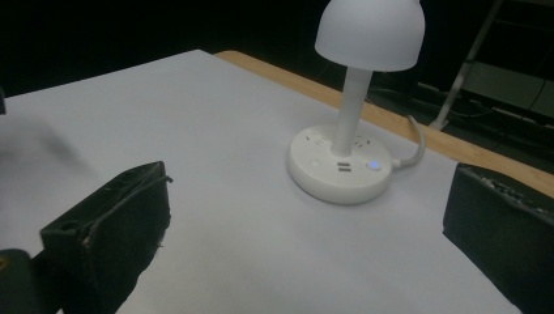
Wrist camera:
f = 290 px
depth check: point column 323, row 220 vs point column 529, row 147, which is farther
point column 529, row 147
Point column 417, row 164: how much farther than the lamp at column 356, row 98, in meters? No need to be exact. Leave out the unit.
0.09
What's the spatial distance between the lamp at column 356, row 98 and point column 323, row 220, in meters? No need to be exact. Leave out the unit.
0.12
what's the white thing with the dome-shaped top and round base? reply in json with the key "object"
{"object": "lamp"}
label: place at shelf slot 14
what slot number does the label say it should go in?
slot 14
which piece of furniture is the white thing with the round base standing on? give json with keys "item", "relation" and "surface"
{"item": "lamp", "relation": "on", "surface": "table"}
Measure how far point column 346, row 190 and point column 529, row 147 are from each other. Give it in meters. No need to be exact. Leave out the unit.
1.95
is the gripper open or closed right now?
it's open
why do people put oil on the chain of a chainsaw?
it cuts down friction and heat so the chain and bar don't wear out as fast.
